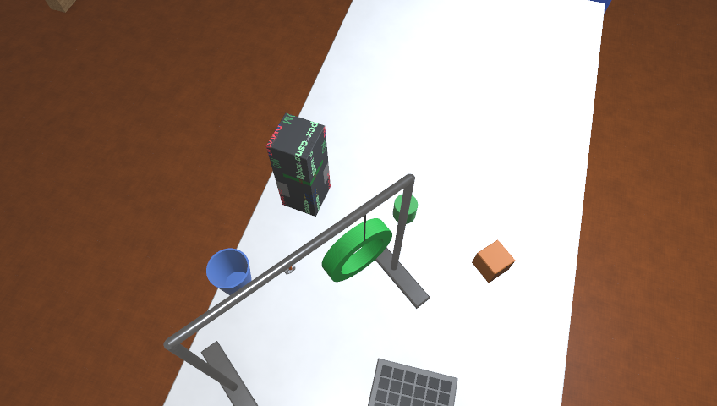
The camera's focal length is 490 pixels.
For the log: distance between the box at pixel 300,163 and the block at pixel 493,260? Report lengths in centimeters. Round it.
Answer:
About 36 cm
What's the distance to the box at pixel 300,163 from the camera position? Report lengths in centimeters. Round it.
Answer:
About 78 cm
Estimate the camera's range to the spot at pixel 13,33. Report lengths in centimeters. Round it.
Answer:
About 227 cm
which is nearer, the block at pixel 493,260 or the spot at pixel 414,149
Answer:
The block at pixel 493,260
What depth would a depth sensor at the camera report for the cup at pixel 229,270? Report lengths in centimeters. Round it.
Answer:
About 86 cm
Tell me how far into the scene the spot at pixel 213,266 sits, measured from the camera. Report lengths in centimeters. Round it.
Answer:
About 82 cm
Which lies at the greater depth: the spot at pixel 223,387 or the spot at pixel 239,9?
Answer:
The spot at pixel 239,9
